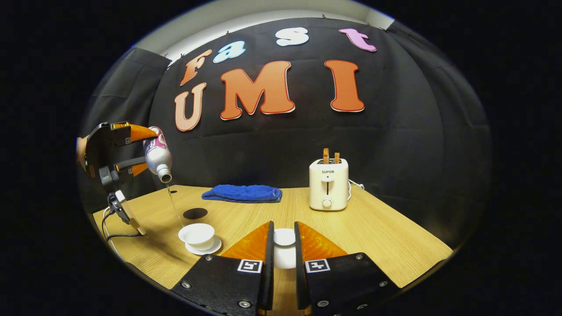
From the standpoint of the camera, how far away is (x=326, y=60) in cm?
46.2

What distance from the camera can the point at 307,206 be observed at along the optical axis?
46.5cm

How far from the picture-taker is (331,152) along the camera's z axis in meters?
0.59

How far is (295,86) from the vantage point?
0.53m

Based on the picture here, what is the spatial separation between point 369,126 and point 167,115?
124.4 centimetres

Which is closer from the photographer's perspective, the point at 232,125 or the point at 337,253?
the point at 337,253

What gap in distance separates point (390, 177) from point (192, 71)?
138.8cm

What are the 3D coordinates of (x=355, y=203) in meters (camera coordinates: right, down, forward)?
(0.250, 0.162, 0.415)

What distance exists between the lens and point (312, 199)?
424mm

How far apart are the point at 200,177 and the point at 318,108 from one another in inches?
29.65

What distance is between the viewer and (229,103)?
61.3 centimetres

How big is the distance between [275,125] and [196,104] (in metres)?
0.51

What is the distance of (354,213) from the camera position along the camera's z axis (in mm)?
349

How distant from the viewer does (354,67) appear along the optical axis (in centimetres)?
43.0

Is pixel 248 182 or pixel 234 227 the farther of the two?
pixel 248 182

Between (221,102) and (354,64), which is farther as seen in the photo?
(221,102)

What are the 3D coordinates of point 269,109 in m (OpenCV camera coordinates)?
(-0.056, -0.264, 0.588)

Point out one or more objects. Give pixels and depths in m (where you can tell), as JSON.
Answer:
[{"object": "white teacup lid", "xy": [284, 248], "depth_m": 0.104}, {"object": "dark round coaster", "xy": [195, 213], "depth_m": 0.411}, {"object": "folded blue cloth", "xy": [243, 193], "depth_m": 0.586}, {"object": "tilted water bottle", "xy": [157, 155]}, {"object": "open teacup", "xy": [196, 233], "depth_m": 0.216}, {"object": "cream toaster", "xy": [328, 184], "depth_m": 0.383}]
